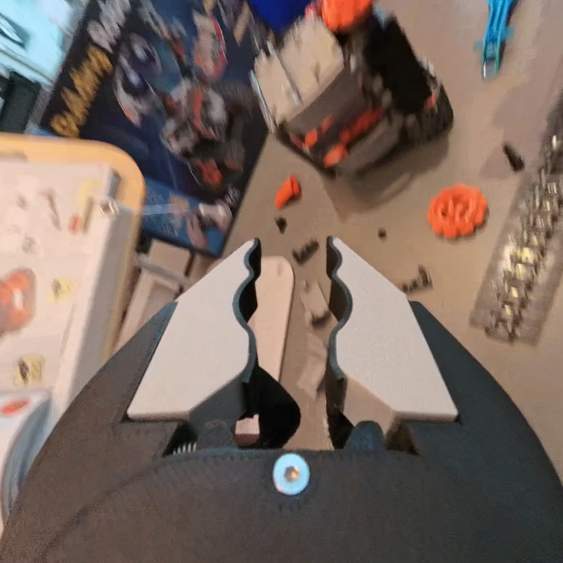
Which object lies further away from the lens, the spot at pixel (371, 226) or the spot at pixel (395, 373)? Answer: The spot at pixel (371, 226), it's more distant.
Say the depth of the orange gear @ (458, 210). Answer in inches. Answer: Somewhere near 8.4in.
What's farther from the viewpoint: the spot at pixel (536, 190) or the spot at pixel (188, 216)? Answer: The spot at pixel (188, 216), I'd say.
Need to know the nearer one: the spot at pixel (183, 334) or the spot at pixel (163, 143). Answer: Should be the spot at pixel (183, 334).
